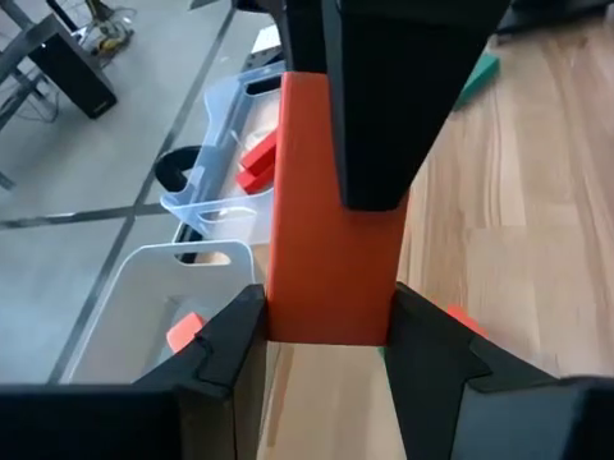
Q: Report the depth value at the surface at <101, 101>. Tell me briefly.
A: That's 295 centimeters.
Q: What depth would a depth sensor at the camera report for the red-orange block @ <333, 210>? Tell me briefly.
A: Around 9 centimeters.
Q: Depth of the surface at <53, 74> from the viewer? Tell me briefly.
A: Roughly 272 centimeters.
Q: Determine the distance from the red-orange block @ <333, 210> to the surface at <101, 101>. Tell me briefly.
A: ~336 centimeters
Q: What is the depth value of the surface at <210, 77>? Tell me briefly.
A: About 268 centimeters.
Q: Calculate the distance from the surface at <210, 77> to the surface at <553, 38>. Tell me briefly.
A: Somewhere around 255 centimeters.
